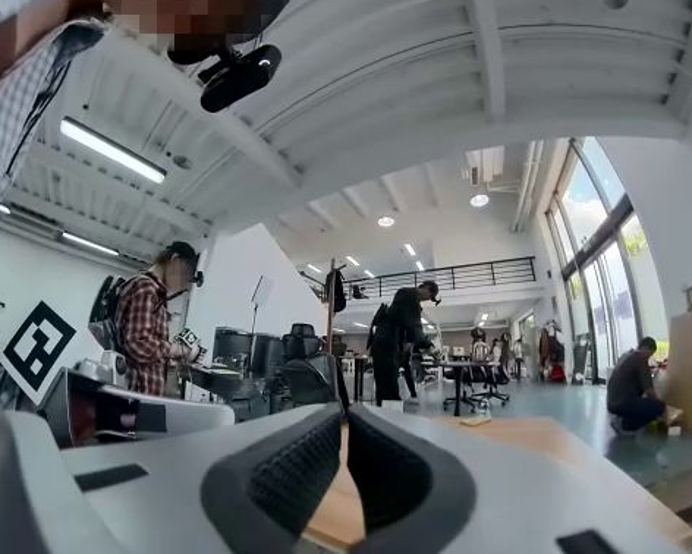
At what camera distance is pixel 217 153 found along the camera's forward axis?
6.411 ft

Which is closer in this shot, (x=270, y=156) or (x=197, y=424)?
(x=197, y=424)

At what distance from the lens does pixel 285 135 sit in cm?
183.8

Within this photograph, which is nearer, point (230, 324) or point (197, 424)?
point (197, 424)

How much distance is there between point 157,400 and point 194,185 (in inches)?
121.97

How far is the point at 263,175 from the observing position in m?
2.255

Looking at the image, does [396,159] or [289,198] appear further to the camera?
[289,198]

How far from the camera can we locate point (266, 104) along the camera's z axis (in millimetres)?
1532

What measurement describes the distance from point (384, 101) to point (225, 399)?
2572 millimetres

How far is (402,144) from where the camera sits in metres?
1.733

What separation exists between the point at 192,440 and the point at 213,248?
3.594 meters

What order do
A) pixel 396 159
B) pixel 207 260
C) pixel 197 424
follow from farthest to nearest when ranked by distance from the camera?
pixel 207 260 → pixel 396 159 → pixel 197 424

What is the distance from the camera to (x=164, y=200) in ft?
8.441

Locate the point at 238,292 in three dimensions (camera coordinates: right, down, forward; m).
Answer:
(-1.750, 0.231, 3.385)

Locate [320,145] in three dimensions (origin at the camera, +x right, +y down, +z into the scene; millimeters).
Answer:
(-237, -1240, 1947)

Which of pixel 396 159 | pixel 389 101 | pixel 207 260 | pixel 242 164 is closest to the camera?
pixel 389 101

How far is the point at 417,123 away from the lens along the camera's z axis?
65.50 inches

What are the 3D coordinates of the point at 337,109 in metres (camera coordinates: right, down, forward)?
(-0.063, -1.365, 1.591)

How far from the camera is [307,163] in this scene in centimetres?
215.7

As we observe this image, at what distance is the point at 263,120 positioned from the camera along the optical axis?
1665 millimetres

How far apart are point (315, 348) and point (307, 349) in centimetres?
13.5

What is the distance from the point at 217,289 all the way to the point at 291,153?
2217mm

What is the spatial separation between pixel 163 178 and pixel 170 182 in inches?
29.10
